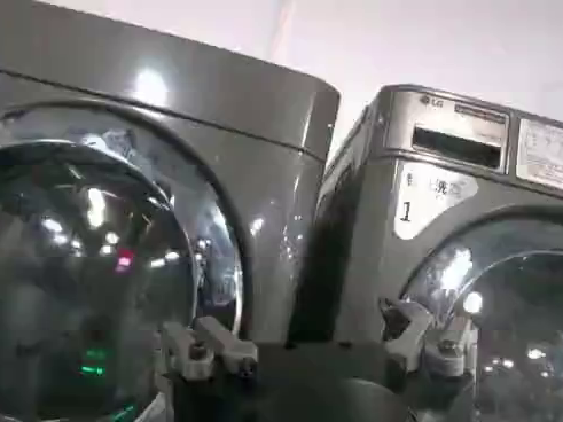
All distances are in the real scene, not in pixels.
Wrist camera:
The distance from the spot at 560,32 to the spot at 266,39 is 52 inches.
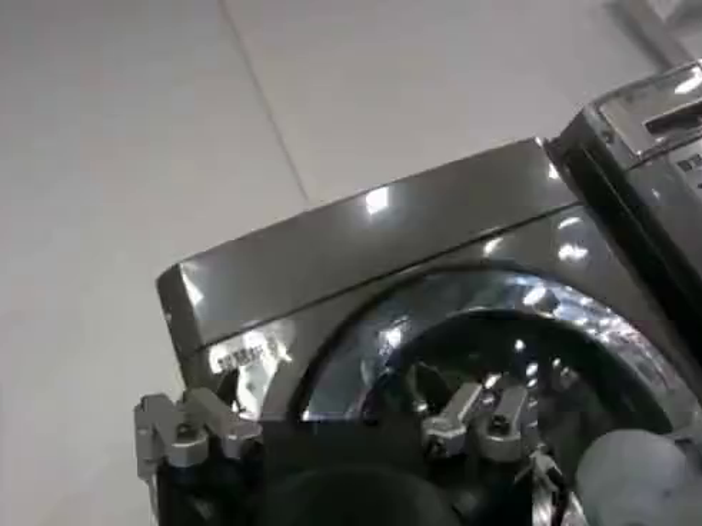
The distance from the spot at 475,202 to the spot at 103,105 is 60 inches.
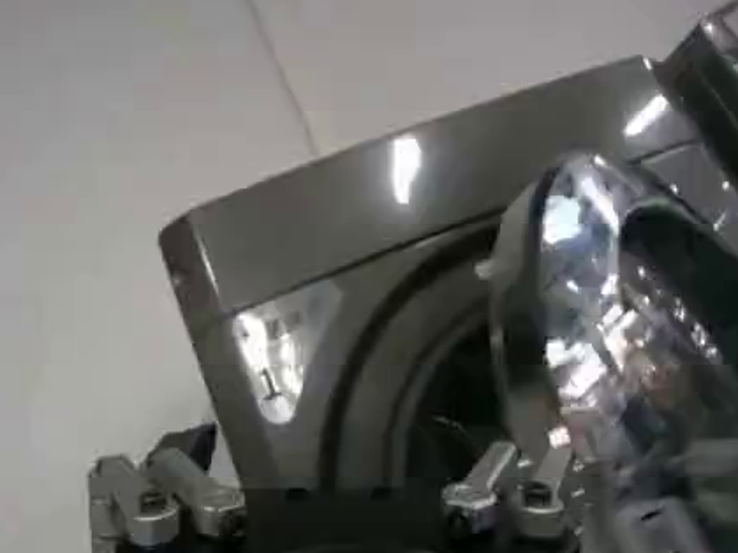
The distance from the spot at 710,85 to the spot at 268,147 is 41 inches.
